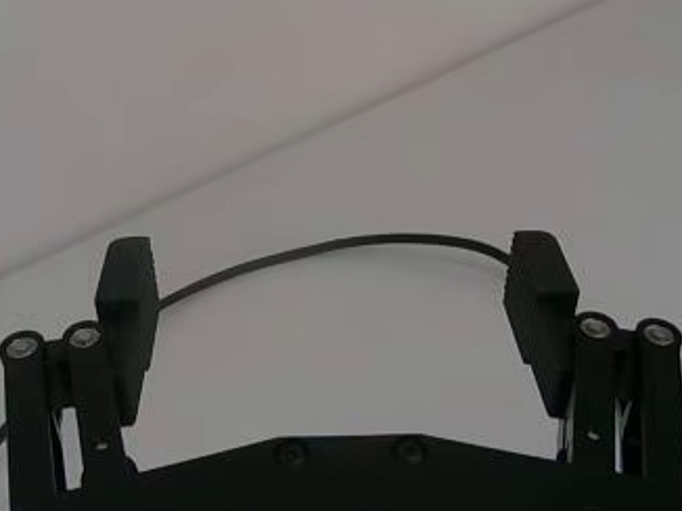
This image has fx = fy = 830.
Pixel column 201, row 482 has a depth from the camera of 11.2 centimeters.
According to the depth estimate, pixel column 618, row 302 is 33.2 centimeters from the camera.
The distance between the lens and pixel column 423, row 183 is 42.5 centimeters.
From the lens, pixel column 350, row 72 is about 54.0 centimeters away.
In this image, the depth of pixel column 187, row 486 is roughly 11.1 centimeters.
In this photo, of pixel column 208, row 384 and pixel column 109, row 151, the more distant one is pixel column 109, row 151.
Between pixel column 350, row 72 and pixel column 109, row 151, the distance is 17.1 centimeters.
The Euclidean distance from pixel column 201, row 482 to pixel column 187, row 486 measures 0.2 centimeters.
